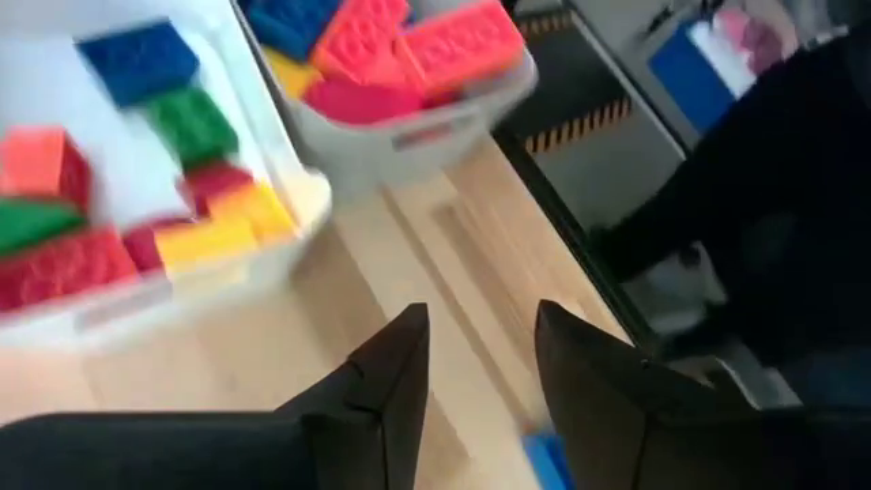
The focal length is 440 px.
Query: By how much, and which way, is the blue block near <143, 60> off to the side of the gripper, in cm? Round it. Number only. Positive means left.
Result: 17
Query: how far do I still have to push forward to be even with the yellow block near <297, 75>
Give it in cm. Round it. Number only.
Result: 17
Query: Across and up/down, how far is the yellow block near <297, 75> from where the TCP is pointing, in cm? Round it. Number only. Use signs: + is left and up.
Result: [9, 6]
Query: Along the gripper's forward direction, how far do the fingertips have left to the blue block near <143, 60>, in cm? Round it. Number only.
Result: 16
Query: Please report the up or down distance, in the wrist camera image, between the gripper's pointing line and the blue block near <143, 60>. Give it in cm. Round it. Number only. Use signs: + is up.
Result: 7
